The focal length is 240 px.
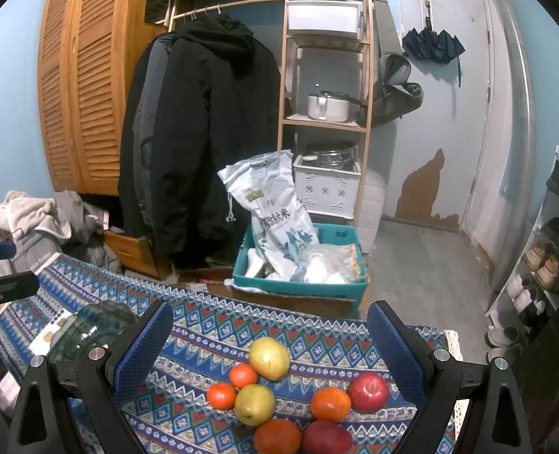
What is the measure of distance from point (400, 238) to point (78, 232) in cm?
174.5

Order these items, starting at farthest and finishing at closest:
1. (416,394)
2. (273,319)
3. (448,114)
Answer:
(448,114) → (273,319) → (416,394)

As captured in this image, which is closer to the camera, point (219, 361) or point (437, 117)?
point (219, 361)

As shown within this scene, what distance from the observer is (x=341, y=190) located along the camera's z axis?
30.41 inches

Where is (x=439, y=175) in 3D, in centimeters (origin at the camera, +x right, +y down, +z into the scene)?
(108.5, -35.9, 137.8)

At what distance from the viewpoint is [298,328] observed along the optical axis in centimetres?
43.3

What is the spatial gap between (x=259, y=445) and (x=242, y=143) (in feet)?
2.296

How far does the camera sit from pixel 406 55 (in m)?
1.030

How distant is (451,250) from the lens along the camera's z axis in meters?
1.319

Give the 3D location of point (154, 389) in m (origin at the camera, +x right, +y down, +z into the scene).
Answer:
(-0.203, 0.265, 0.296)

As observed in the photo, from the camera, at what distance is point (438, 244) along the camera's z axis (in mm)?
1381

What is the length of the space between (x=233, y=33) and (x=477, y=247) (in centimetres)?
183.9

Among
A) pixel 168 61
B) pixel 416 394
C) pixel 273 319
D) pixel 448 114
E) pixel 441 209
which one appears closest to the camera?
pixel 416 394

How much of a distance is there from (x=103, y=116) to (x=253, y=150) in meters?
0.601

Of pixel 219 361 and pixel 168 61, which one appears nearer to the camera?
pixel 219 361

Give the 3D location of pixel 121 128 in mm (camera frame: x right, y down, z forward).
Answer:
(-545, -349, 674)

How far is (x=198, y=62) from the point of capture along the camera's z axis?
547mm

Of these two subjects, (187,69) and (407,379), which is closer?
(407,379)

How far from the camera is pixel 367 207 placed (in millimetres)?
1127

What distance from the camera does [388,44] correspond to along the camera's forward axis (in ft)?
1.953

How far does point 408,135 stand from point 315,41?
3.064 ft

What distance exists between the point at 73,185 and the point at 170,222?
2.373ft

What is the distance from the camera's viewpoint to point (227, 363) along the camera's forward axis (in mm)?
379
